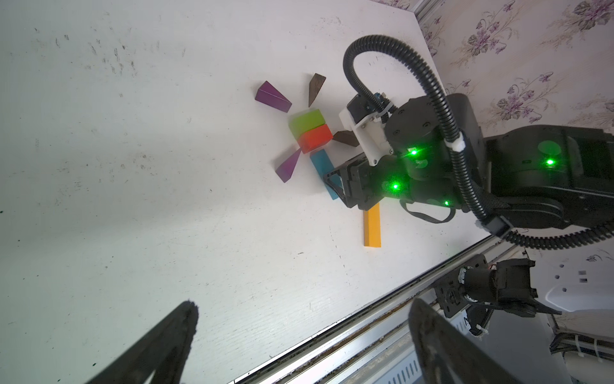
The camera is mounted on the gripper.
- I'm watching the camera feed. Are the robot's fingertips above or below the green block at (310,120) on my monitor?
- In the camera image, the robot's fingertips are below the green block at (310,120).
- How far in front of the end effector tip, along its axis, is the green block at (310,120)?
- The green block at (310,120): 13.7in.
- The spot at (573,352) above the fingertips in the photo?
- No.
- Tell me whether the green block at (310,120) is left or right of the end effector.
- Pretty sure it's right.
